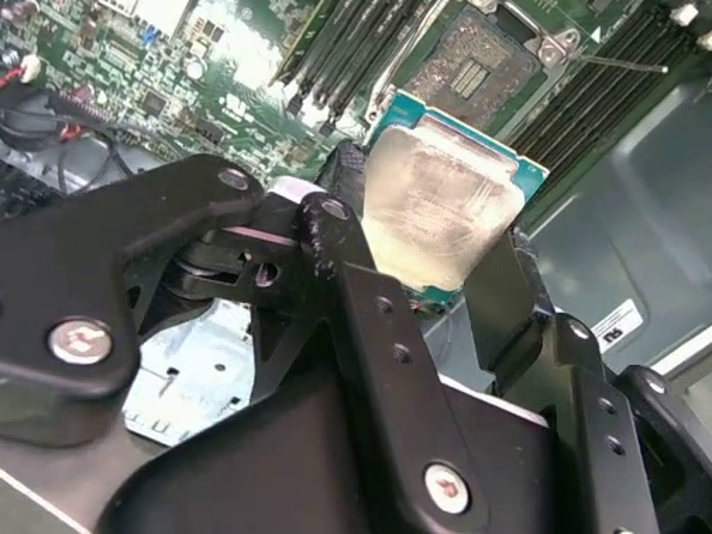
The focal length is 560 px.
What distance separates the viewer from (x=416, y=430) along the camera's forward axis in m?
0.068

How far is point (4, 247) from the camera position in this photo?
70mm

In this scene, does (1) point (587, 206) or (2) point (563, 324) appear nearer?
(2) point (563, 324)

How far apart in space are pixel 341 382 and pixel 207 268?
4.2 centimetres

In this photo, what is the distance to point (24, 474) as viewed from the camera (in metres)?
0.059

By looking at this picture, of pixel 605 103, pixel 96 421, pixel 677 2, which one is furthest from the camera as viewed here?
pixel 605 103

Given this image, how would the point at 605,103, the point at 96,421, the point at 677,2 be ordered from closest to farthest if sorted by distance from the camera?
the point at 96,421, the point at 677,2, the point at 605,103

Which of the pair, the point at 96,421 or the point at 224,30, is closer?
the point at 96,421

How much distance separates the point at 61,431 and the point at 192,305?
1.94 inches

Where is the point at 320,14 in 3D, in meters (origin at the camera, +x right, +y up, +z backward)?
(-0.017, 0.125, -0.274)

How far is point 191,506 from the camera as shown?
56mm

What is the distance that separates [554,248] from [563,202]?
32 millimetres

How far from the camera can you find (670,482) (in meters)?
0.097

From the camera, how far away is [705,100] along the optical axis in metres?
0.266

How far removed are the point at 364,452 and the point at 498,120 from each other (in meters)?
0.266

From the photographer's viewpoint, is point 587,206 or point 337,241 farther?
point 587,206

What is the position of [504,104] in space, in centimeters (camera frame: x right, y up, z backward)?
(8.0, 8.7, -29.5)

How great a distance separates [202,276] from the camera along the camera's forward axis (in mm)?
107

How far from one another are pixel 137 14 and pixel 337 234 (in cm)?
23.7

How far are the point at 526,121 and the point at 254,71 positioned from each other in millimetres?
149

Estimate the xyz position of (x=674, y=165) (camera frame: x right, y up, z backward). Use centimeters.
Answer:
(15.6, 5.0, -26.2)

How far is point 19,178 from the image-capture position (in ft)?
0.932

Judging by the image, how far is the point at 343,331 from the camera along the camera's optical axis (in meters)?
0.082
